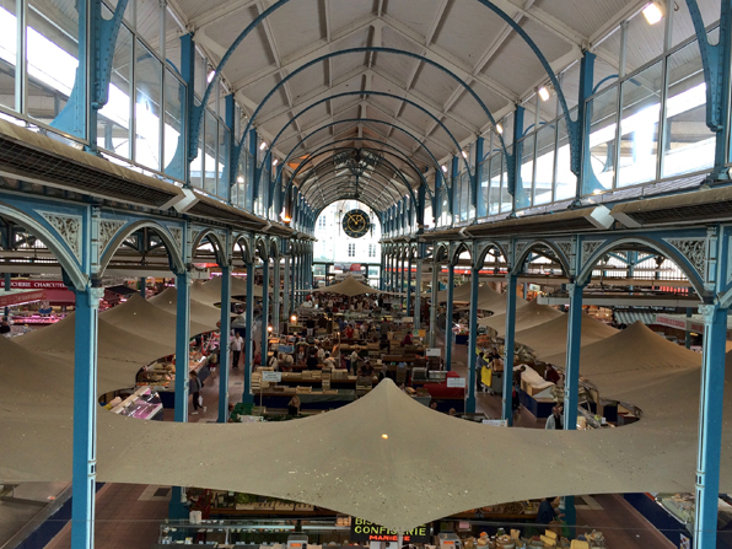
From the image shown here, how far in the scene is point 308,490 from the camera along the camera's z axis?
5924mm

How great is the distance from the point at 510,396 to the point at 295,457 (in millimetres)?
8232

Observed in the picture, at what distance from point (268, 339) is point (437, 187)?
927cm

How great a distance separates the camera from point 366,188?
174ft

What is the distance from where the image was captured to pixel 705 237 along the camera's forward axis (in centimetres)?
627

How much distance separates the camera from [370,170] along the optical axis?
128 ft

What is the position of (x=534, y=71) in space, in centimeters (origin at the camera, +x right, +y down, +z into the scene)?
(333, -399, 1190)

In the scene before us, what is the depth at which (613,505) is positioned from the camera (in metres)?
11.1

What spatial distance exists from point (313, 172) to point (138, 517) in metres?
27.2

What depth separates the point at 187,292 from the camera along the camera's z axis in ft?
33.1

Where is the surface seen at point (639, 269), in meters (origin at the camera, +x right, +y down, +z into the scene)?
(14.54, -0.26, 31.82)

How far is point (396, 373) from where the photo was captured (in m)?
17.5

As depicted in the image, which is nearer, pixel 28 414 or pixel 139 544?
pixel 28 414

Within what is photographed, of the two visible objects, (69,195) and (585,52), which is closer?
(69,195)

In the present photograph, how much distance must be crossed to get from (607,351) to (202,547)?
835 centimetres

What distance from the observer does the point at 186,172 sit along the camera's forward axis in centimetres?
921

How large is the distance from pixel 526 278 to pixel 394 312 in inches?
750

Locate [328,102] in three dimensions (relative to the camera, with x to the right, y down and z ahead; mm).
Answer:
(-1321, -6068, 21364)

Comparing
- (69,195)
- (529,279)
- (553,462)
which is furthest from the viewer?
(529,279)

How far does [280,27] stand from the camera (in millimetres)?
12928

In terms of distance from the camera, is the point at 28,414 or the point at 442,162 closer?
the point at 28,414

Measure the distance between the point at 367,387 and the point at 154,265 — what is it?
603 cm

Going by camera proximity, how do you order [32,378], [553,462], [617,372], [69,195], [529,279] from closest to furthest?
[69,195] < [553,462] < [32,378] < [617,372] < [529,279]
